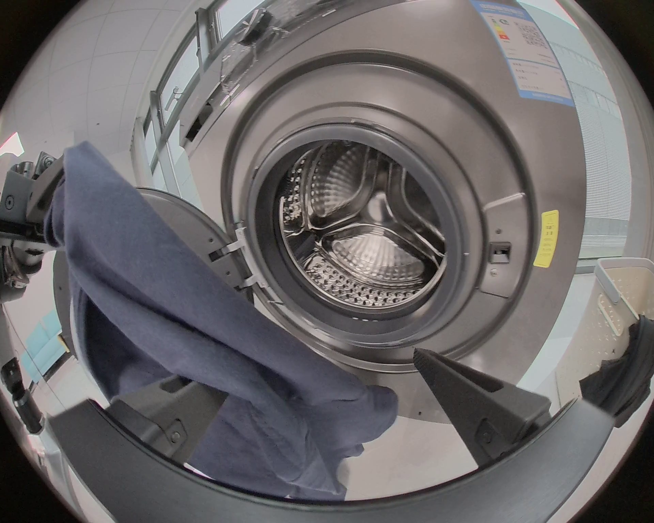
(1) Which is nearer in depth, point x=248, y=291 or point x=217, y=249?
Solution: Point x=217, y=249
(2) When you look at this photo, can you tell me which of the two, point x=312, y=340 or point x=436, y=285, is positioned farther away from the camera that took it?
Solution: Point x=312, y=340
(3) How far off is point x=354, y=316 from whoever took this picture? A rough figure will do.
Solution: 332 millimeters
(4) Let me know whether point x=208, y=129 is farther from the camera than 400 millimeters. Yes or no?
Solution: No
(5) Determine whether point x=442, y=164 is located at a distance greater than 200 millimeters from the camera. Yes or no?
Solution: No
